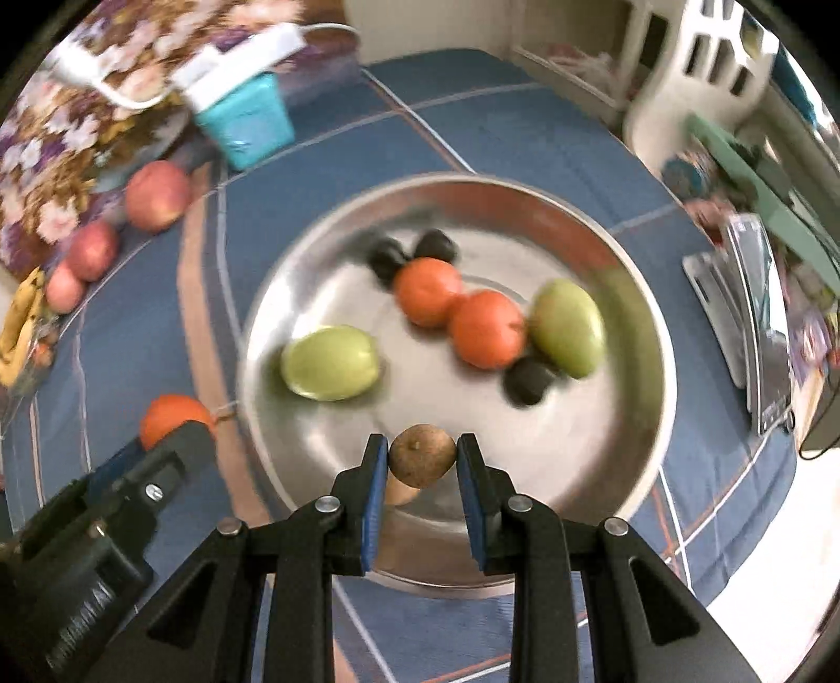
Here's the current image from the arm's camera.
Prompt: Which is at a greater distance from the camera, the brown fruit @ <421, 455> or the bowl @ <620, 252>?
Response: bowl

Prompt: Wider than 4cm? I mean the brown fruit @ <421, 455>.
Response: No

